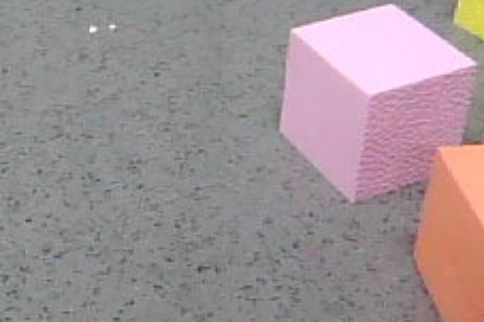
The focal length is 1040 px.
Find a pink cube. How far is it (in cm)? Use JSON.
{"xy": [376, 86], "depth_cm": 44.6}
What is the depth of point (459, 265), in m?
0.392
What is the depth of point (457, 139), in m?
0.484
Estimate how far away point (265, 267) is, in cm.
43.5
